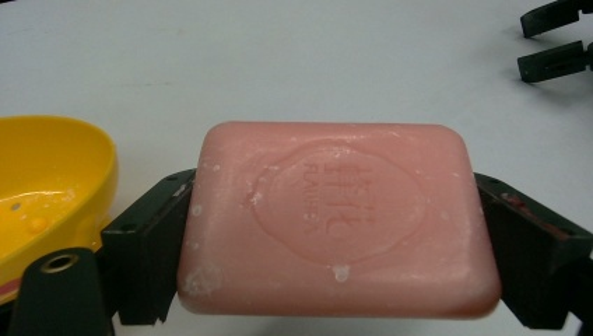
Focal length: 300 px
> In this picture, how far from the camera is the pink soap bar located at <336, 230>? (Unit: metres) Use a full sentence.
The depth of the pink soap bar located at <336, 230> is 0.071 m.
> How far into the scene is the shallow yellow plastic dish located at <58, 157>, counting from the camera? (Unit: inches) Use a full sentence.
The depth of the shallow yellow plastic dish located at <58, 157> is 5.5 in.
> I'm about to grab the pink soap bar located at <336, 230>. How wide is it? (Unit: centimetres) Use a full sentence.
To fit around the pink soap bar located at <336, 230>, the fingers should spread 4.8 cm.
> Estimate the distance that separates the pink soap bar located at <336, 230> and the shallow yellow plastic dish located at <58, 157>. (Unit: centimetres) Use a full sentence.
The distance from the pink soap bar located at <336, 230> to the shallow yellow plastic dish located at <58, 157> is 14.0 cm.
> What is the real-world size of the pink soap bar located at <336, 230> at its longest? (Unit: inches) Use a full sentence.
The maximum extent of the pink soap bar located at <336, 230> is roughly 2.8 in.
